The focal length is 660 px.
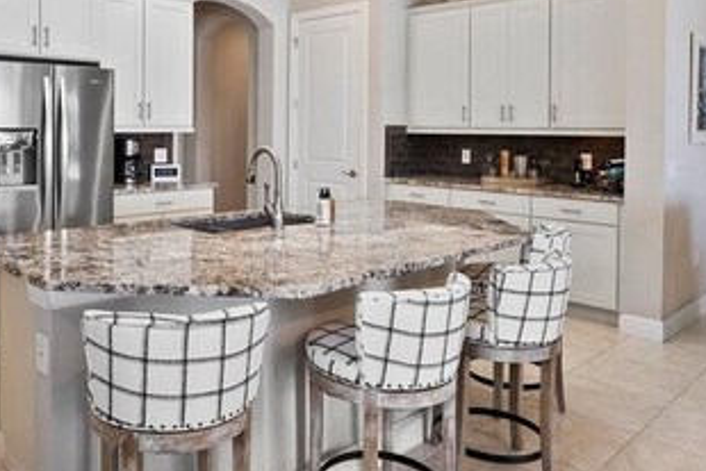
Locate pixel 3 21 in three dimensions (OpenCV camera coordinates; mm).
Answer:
(-2185, -1328, 3697)

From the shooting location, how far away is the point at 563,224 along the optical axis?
16.1 feet

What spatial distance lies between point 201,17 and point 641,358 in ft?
17.2

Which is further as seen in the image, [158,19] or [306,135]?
[306,135]

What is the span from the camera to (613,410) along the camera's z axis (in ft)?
11.6

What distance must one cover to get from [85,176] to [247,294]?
272 cm

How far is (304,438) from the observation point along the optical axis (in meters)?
2.46

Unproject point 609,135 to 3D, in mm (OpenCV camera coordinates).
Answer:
(1799, -756, 5064)

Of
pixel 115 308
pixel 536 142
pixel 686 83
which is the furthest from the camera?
pixel 536 142

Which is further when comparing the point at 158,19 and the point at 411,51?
the point at 411,51

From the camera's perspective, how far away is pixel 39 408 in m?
2.07

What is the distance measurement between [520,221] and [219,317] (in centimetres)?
372

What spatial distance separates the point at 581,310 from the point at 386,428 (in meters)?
2.63

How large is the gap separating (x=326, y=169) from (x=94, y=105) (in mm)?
2454

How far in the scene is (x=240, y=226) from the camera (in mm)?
3061

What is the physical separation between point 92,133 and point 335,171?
2446 mm

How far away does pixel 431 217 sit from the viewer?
3368 millimetres

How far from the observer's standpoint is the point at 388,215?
3.41m

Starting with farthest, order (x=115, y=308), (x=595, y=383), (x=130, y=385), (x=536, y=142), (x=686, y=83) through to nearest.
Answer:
(x=536, y=142) → (x=686, y=83) → (x=595, y=383) → (x=115, y=308) → (x=130, y=385)

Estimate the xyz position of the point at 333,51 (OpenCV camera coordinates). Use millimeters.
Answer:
(-187, -1671, 5828)

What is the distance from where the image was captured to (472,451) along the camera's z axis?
9.64 feet

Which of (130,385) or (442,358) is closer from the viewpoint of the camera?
(130,385)

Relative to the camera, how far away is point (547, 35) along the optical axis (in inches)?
198
